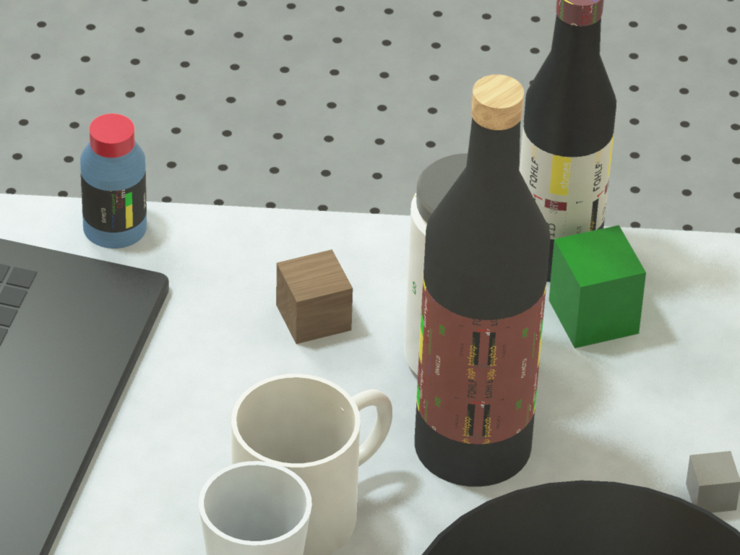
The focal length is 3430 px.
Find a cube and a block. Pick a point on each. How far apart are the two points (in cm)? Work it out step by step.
Cube: pixel (713, 481), depth ≈ 216.0 cm
Block: pixel (597, 286), depth ≈ 224.5 cm
Offset across the image ≈ 14.0 cm
Depth offset = 224.5 − 216.0 = 8.5 cm
Total distance = √(offset across the image² + depth offset²) = √(14.0² + 8.5²) = 16.4 cm
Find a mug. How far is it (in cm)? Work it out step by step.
Position in the image: (316, 438)
Opposite edges: (231, 433), (358, 478)
Span in pixels = √((358 − 231)² + (478 − 433)²) = 135 px
Physical span ≈ 8.6 cm
Distance = focal length × physical span ÷ span in pixels = 3430 × 8.6 ÷ 135 = 218.5 cm
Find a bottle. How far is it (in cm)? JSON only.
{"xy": [570, 126], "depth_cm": 222.7}
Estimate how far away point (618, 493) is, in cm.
213.2
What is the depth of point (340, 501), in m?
2.116
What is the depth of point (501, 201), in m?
2.042
